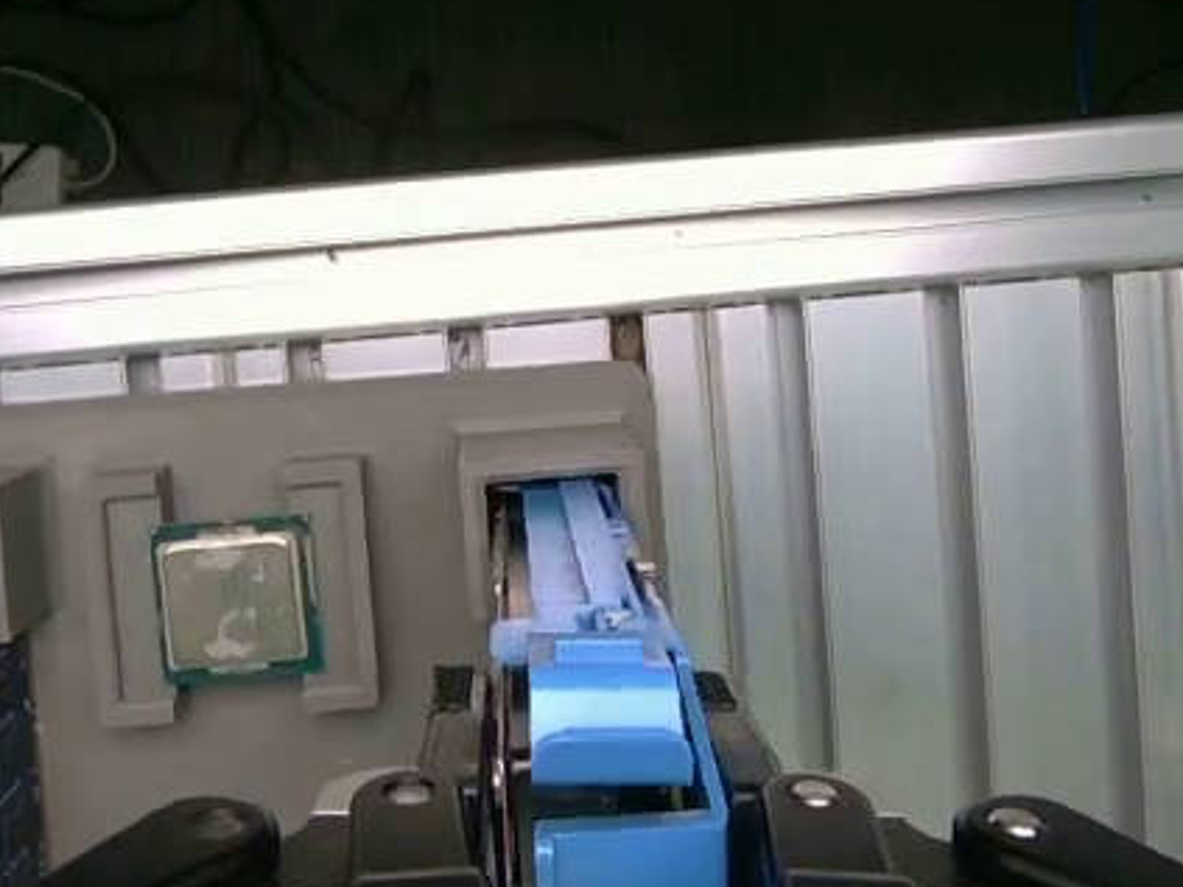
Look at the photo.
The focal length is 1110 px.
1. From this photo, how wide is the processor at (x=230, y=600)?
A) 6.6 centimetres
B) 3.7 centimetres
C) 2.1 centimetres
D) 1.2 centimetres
B) 3.7 centimetres
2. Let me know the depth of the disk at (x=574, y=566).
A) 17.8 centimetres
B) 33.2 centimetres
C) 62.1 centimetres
A) 17.8 centimetres
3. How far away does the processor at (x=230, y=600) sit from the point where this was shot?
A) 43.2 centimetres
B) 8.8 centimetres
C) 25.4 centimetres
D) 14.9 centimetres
C) 25.4 centimetres
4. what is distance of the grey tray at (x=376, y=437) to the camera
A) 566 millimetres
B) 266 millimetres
B) 266 millimetres
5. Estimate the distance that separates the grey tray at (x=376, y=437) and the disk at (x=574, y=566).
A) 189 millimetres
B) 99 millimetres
B) 99 millimetres
